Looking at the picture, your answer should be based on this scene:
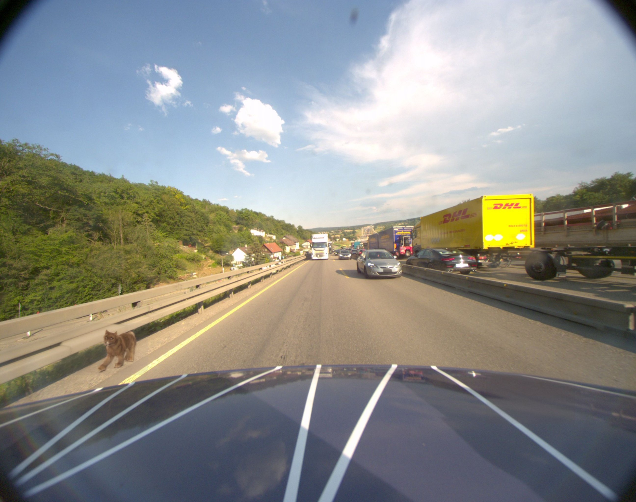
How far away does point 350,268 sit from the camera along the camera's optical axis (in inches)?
727

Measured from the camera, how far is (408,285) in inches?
378

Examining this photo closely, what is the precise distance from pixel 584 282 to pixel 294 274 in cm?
1394

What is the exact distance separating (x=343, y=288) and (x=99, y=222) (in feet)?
206

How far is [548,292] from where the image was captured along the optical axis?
23.9ft

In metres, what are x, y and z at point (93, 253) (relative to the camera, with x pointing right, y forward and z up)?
(-35.21, 34.84, -0.06)

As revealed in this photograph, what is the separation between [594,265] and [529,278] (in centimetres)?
190

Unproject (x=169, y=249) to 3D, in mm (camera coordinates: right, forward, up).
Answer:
(-34635, 51638, 813)

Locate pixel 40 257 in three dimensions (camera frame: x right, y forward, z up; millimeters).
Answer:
(-36366, 29098, -597)

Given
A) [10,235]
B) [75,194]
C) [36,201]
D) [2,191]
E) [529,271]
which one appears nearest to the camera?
[529,271]

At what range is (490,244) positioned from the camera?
11.5 m

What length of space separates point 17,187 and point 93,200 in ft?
33.0

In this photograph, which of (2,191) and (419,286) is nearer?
(419,286)

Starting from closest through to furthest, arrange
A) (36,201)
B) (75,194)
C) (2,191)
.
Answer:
(2,191), (36,201), (75,194)

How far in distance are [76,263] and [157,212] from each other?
1957 inches

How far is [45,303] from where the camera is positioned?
29863 millimetres

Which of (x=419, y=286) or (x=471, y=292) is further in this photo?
(x=419, y=286)

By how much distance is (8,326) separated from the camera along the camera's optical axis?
2672cm

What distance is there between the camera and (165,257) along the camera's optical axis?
52794 millimetres

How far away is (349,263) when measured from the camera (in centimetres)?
2443

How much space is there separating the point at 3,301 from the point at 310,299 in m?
42.6

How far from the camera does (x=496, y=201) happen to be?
11.4 metres

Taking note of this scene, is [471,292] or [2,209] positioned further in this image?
[2,209]
